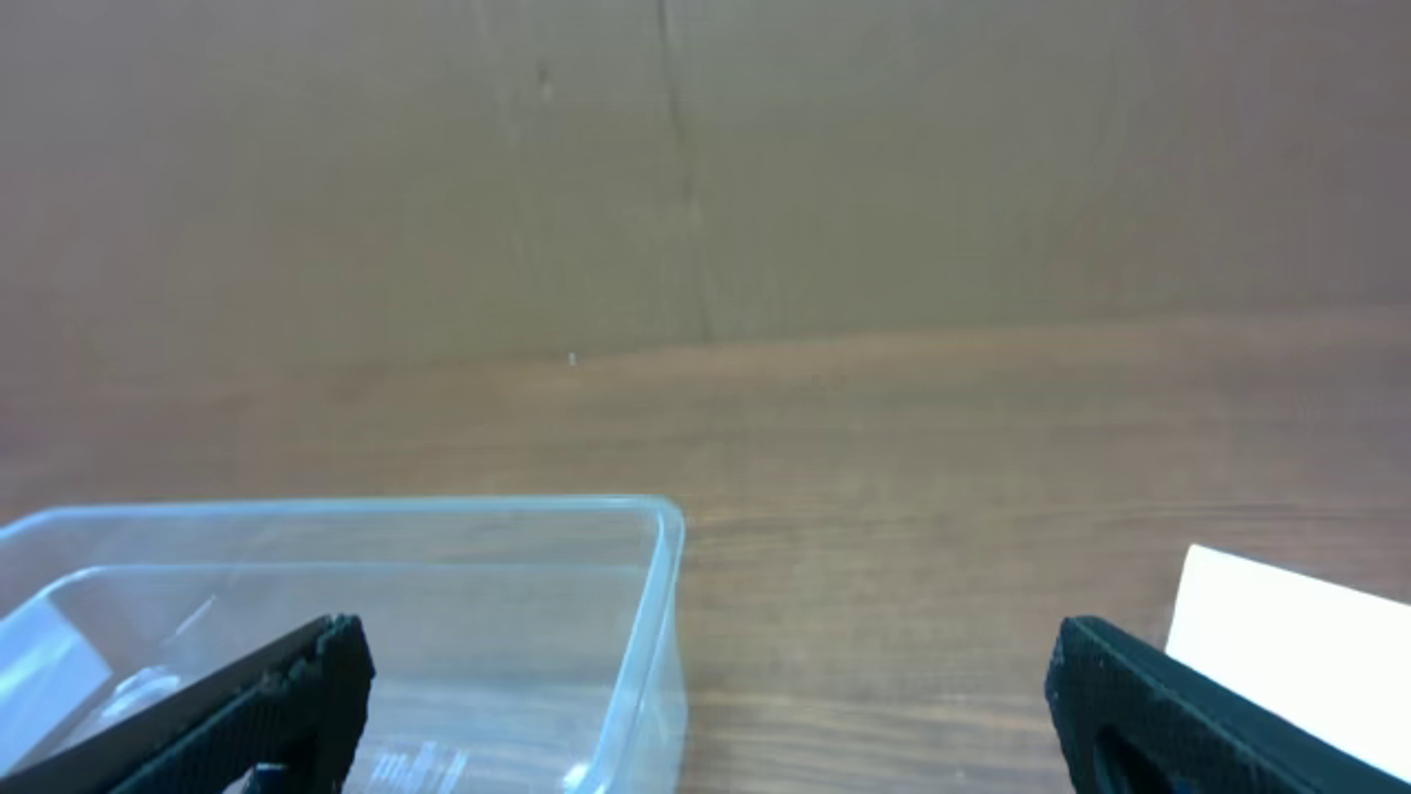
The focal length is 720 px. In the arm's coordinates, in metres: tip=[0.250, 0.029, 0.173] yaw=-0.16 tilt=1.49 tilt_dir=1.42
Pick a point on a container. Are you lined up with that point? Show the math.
Container: pixel (512, 592)
Spot straight below the gripper: below the image
Error right in the image ≈ -0.102 m
Error up in the image ≈ 0.163 m
Image right, in the arm's axes = (cos(yaw), sin(yaw)) = (cos(-0.16), sin(-0.16)) = (0.987, -0.159)
Image up, in the arm's axes = (-sin(yaw), cos(yaw)) = (0.159, 0.987)
Move = error right × image right + error up × image up = -0.102 × (0.987, -0.159) + 0.163 × (0.159, 0.987) = (-0.075, 0.177) m
New position = tip + move = (0.250, 0.029) + (-0.075, 0.177) = (0.175, 0.206) m
Length of the move = √((-0.075)² + 0.177²) = 0.192 m
Lined up (within 0.02 m)? 0.192 ≥ 0.02, so no
